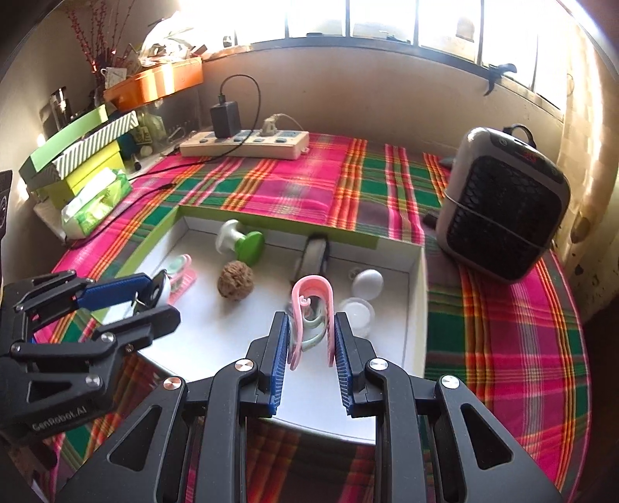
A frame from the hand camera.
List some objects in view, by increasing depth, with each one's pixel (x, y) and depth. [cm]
1. white round cap: [360, 315], 15.7 cm
2. white cardboard box: [214, 332], 16.7 cm
3. white round cap: [368, 284], 16.9 cm
4. white power strip: [287, 145], 33.9 cm
5. black power adapter: [225, 115], 34.7 cm

